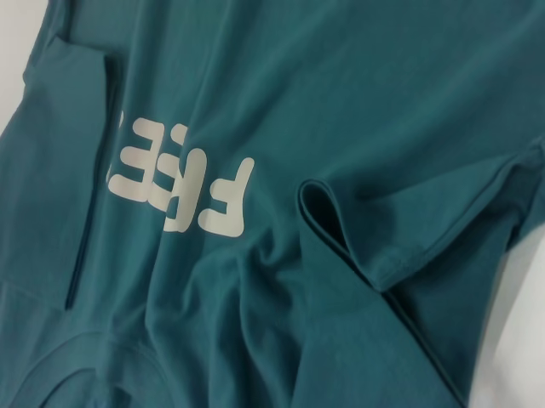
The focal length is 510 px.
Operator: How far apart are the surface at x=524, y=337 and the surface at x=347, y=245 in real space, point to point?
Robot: Approximately 82mm.
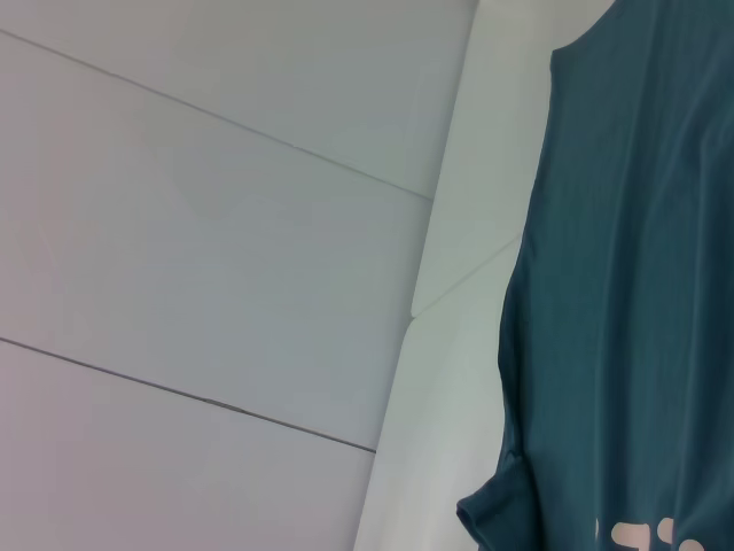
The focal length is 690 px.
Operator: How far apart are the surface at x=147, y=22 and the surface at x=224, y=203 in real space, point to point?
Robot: Approximately 305mm.
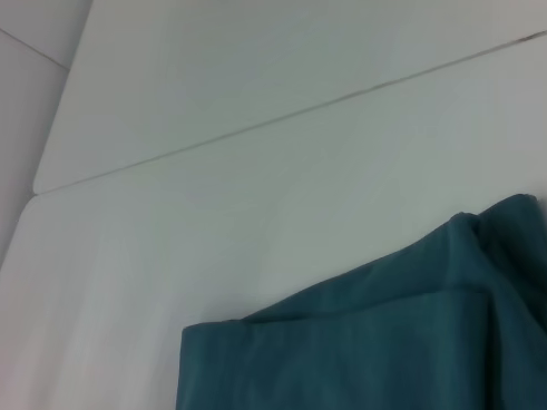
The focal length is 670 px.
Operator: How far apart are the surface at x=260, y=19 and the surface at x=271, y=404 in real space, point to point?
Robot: Approximately 379mm.
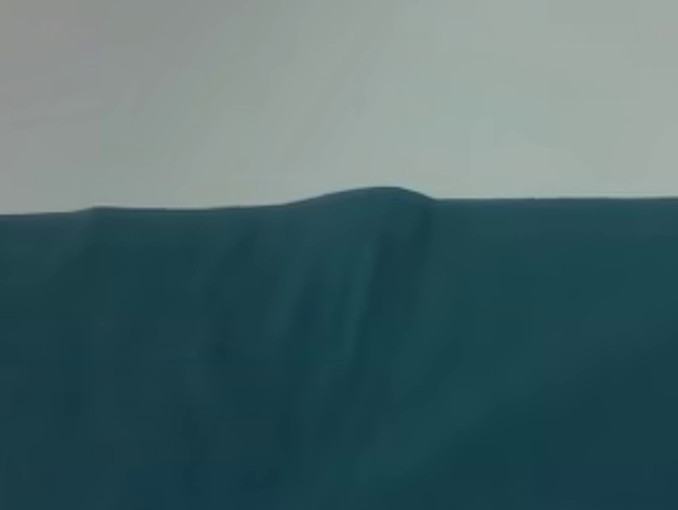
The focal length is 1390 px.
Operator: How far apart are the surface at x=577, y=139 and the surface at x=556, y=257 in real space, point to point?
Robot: Approximately 62mm.
